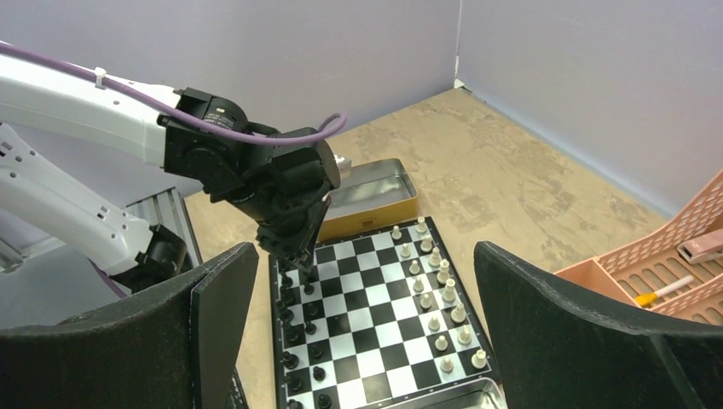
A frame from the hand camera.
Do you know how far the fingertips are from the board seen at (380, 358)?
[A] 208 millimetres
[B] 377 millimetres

B

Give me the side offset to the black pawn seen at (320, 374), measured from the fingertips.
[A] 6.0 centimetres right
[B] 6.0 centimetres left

B

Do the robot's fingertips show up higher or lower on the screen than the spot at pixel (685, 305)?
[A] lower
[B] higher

B

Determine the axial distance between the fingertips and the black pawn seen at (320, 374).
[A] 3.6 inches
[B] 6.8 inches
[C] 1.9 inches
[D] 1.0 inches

C

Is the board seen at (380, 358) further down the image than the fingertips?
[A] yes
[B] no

A

